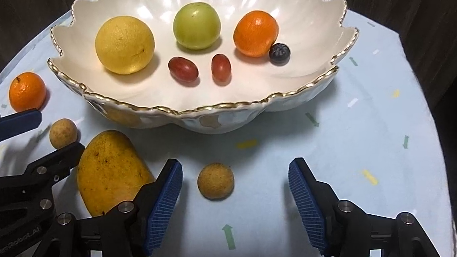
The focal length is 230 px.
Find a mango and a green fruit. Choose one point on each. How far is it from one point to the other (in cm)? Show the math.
Mango: at (111, 173), depth ≈ 10.6 cm
Green fruit: at (196, 25), depth ≈ 19.7 cm
Gap across the image ≈ 11.5 cm
Depth gap = 19.7 − 10.6 = 9.1 cm
Distance = √(gap across the image² + depth gap²) = √(11.5² + 9.1²) = 14.7 cm
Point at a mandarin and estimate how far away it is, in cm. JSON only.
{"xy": [256, 32], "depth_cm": 19.0}
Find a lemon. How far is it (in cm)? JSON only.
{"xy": [124, 44], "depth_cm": 16.0}
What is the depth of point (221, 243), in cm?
11.3
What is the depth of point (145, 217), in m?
0.070
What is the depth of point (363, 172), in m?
0.142
